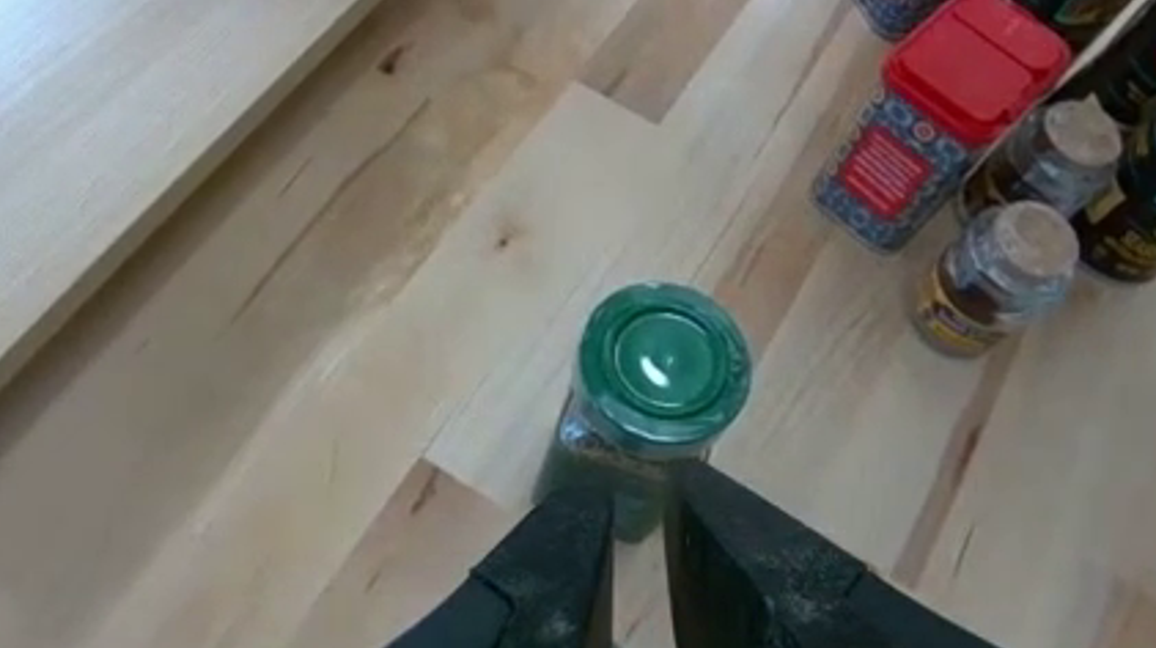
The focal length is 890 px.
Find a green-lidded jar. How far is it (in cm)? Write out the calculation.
Pixel: (663, 358)
Edges: (574, 376), (712, 439)
Span in pixels = √((712 - 574)² + (439 - 376)²) = 152 px
Real span ≈ 3.7 cm
Distance from the camera = focal length · real span / span in pixels = 890 · 3.7 / 152 = 21.7 cm
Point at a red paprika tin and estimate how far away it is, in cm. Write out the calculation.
Pixel: (981, 61)
Edges: (882, 70), (975, 156)
Span in pixels = √((975 - 882)² + (156 - 70)²) = 127 px
Real span ≈ 4.4 cm
Distance from the camera = focal length · real span / span in pixels = 890 · 4.4 / 127 = 30.8 cm
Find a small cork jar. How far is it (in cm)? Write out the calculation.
Pixel: (998, 281)
Edges: (933, 344), (1061, 216)
Span in pixels = √((1061 - 933)² + (344 - 216)²) = 181 px
Real span ≈ 6.5 cm
Distance from the camera = focal length · real span / span in pixels = 890 · 6.5 / 181 = 32.0 cm
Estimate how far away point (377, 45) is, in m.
0.396
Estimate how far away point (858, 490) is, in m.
0.330
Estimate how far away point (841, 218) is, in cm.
37.4
